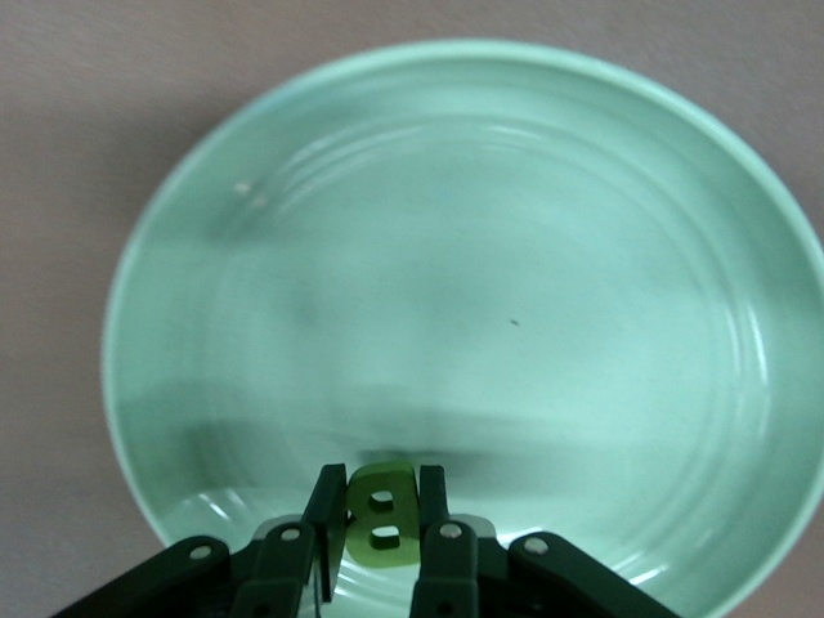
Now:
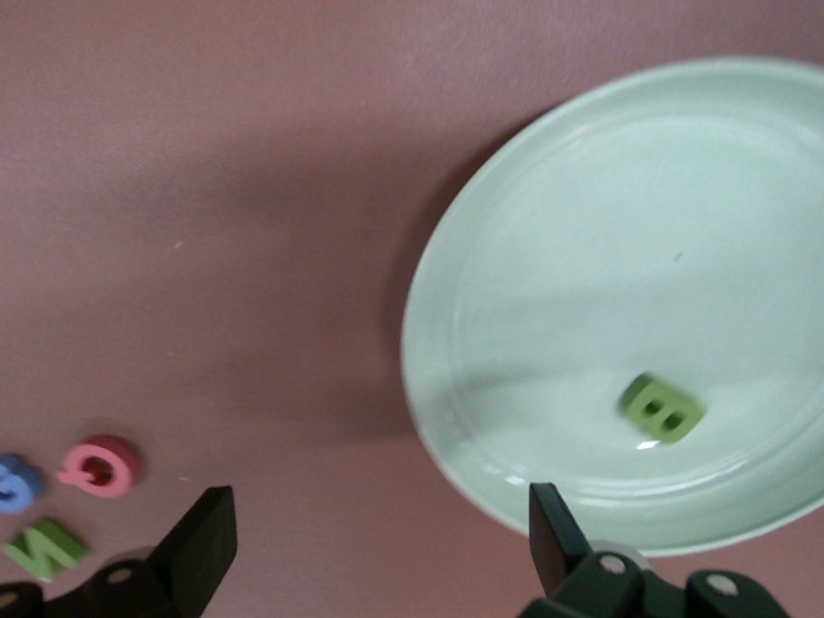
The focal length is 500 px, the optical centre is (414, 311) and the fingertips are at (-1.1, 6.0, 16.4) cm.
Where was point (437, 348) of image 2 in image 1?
[180, 346]
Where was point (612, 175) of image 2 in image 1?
[457, 188]
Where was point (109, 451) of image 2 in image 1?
out of view
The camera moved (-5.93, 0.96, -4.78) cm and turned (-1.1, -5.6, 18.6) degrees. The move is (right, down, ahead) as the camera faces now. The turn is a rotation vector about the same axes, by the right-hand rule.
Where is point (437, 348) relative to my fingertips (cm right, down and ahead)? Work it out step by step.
Match in image 1: (180, 346)
Lens distortion: small
Without the rotation = (180, 346) rotated by (1.1, 5.6, -18.6) degrees = (257, 398)
Shift in x = 257 - 437 = -180 px
Pixels from centre = 257 - 414 = -157 px
Depth = (focal length * move right - pixels from centre * move ahead) / shift = (500 * (-5.93) - (-157) * (-4.78)) / (-180) = (-2965 - 750.46) / (-180) = -3715.46 / (-180) = 20.6 cm
Right of the camera = (x - centre x) * depth / focal length = (437 - 414) * 20.6 / 500 = 0.9 cm
Down from the camera = (y - centre y) * depth / focal length = (348 - 311) * 20.6 / 500 = 1.5 cm
Offset = (right, down, depth) - fingertips = (0.9, 1.5, 20.6) - (-1.1, 6.0, 16.4) = (2.0, -4.5, 4.2) cm
If I closed now, would that point be between the fingertips? no
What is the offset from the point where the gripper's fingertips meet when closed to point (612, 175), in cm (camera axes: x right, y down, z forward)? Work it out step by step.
Match in image 1: (457, 188)
Lens distortion: small
Without the rotation = (457, 188) rotated by (1.1, 5.6, -18.6) degrees = (462, 161)
Shift in x = 462 - 612 = -150 px
Pixels from centre = 462 - 414 = 48 px
Depth = (focal length * move right - pixels from centre * move ahead) / shift = (500 * (-5.93) - 48 * (-4.78)) / (-150) = (-2965 - (-229.44)) / (-150) = -2735.56 / (-150) = 18.2 cm
Right of the camera = (x - centre x) * depth / focal length = (612 - 414) * 18.2 / 500 = 7.2 cm
Down from the camera = (y - centre y) * depth / focal length = (175 - 311) * 18.2 / 500 = -5.0 cm
Offset = (right, down, depth) - fingertips = (7.2, -5.0, 18.2) - (-1.1, 6.0, 16.4) = (8.3, -11.0, 1.8) cm
If I closed now, would that point be between the fingertips? no
